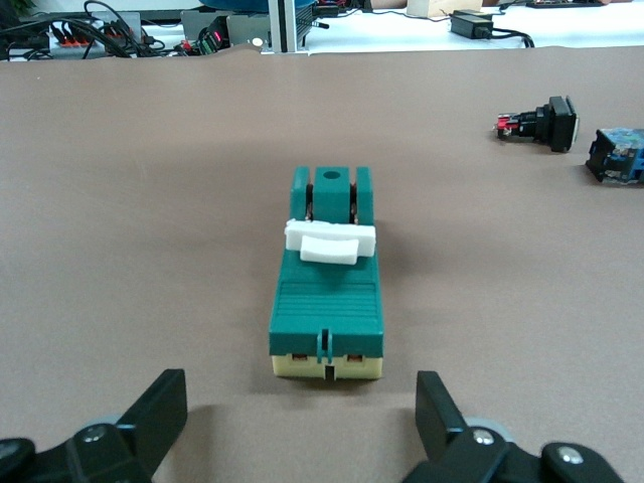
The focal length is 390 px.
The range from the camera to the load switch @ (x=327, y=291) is 16.1 centimetres.
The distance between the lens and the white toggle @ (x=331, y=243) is 16.5 centimetres.
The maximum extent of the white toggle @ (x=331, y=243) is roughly 3.8 centimetres.
